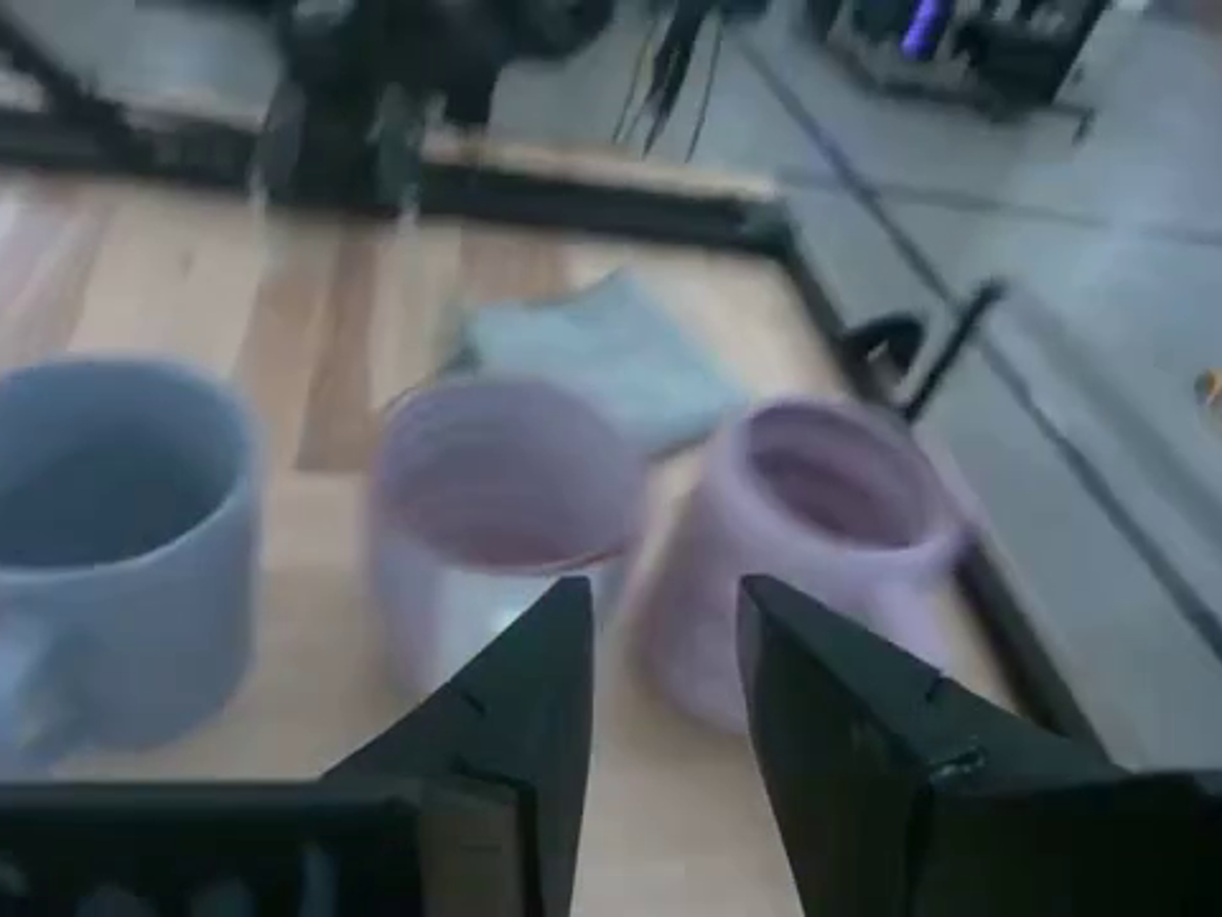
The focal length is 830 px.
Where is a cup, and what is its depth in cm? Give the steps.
Location: (77, 482)
Endpoints: (46, 366), (141, 746)
Size in pixels = √((141 - 46)² + (746 - 366)²) = 392 px
True size ≈ 11.4 cm
Depth = focal length · true size / size in pixels = 830 · 11.4 / 392 = 24.1 cm
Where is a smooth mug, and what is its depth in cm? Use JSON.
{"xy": [828, 472], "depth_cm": 29.1}
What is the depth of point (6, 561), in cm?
23.8
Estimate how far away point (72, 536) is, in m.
0.26
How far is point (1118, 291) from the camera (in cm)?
286.4
